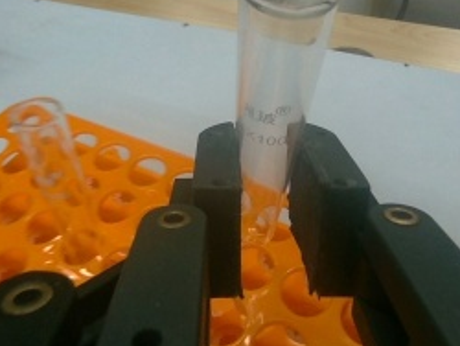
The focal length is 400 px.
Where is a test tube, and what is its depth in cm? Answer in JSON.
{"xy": [35, 115], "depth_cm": 12.4}
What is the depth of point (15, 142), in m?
0.214
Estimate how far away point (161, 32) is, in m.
0.376
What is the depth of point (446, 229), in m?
0.208
